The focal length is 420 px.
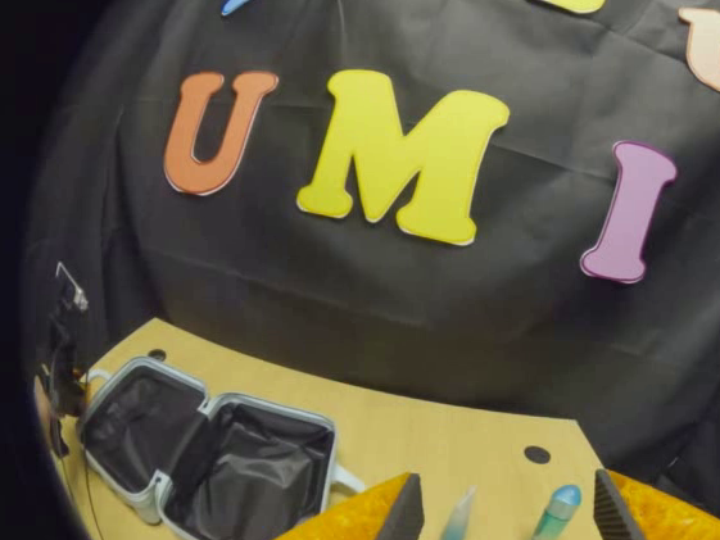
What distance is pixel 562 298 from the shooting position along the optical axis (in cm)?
76.1

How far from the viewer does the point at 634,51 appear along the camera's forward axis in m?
0.658

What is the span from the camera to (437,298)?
0.801m

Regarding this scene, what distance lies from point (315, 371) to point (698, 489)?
3.469 feet

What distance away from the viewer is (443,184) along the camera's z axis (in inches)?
30.21

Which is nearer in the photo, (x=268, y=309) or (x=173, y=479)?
(x=173, y=479)

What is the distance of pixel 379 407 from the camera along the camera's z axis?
2.676 ft

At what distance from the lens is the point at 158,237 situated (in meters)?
0.921

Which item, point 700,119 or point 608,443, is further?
point 608,443

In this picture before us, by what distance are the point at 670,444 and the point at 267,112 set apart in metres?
1.339

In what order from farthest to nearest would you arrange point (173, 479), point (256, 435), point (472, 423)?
1. point (472, 423)
2. point (256, 435)
3. point (173, 479)

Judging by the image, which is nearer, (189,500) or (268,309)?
(189,500)

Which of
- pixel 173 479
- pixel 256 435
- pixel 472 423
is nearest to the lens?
pixel 173 479

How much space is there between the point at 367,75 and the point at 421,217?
35.4 centimetres

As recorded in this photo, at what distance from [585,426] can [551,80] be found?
0.879 m

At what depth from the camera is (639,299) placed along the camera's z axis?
743 mm

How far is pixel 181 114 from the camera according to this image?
0.875 m

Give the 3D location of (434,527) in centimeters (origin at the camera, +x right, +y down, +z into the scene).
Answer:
(8.0, 41.9, 50.0)

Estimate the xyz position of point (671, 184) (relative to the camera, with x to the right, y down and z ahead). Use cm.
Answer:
(61.3, -23.2, 68.1)

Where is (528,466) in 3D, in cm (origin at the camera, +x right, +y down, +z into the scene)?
(29.0, 40.7, 64.8)

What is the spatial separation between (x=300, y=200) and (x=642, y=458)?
1092mm

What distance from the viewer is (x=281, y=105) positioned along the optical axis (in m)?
0.820

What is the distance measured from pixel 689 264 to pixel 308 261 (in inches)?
32.28
